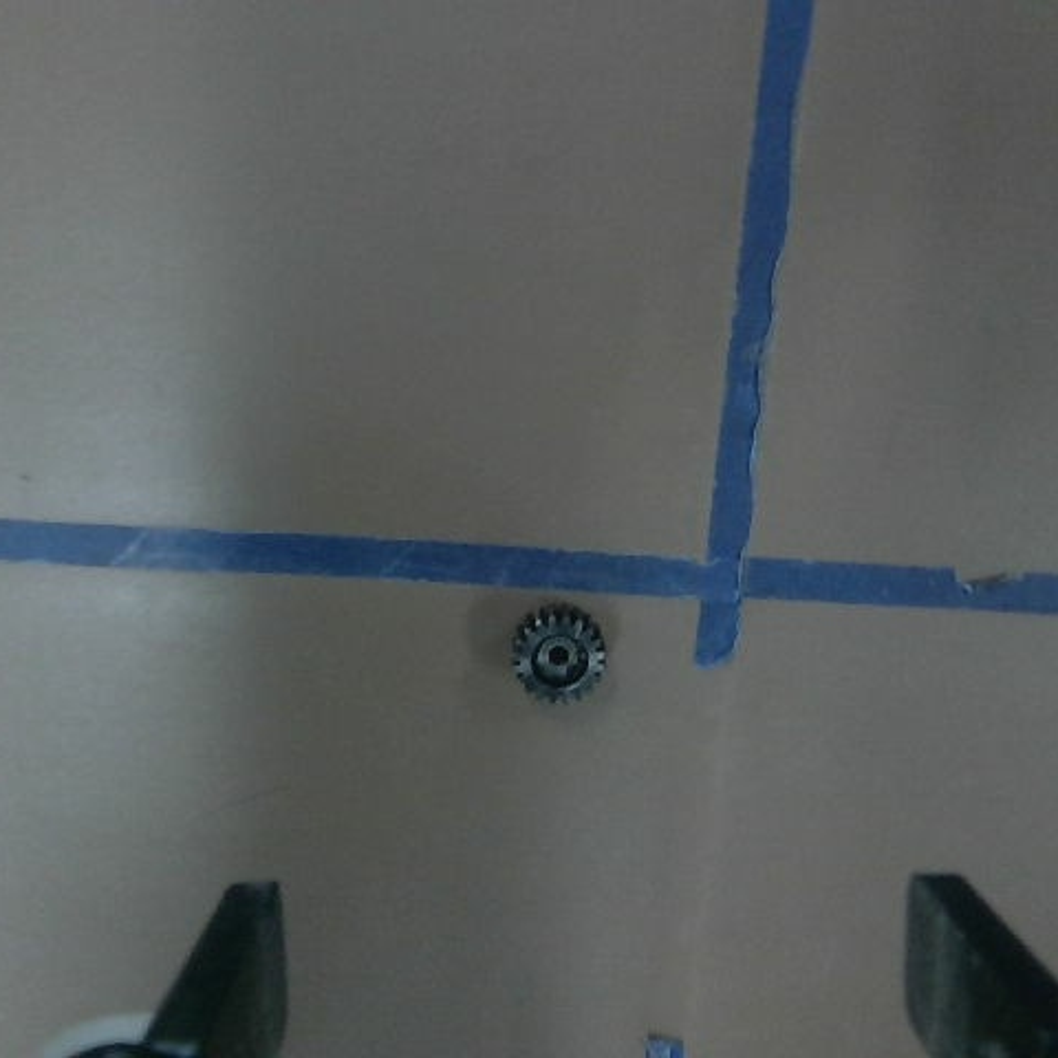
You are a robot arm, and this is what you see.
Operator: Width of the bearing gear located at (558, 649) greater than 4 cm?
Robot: no
